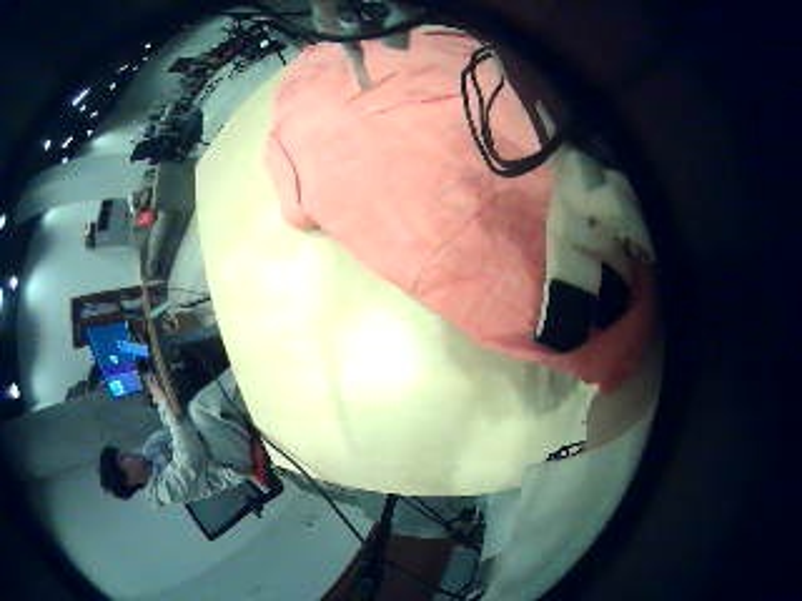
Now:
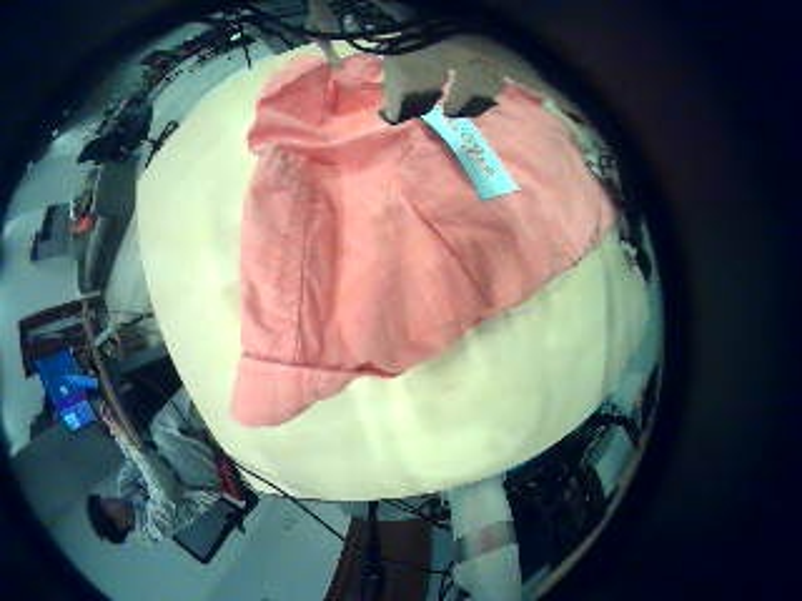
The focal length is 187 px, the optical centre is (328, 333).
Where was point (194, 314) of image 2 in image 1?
[240, 266]
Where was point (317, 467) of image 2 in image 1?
[343, 440]
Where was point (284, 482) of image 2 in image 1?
[309, 461]
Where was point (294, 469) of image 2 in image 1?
[318, 442]
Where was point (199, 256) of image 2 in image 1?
[249, 212]
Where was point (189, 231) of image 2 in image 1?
[242, 194]
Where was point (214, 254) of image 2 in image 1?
[262, 206]
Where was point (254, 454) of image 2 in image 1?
[279, 420]
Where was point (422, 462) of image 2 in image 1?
[474, 444]
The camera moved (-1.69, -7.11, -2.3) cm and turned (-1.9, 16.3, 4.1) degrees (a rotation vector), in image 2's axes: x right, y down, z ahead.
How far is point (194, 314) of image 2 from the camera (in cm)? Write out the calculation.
Same point in image 1: (240, 266)
Lens distortion: too large to triangulate
Estimated depth ≈ 23.2 cm
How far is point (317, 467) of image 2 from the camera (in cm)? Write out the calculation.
Same point in image 1: (343, 440)
Lens distortion: too large to triangulate
Estimated depth ≈ 24.2 cm
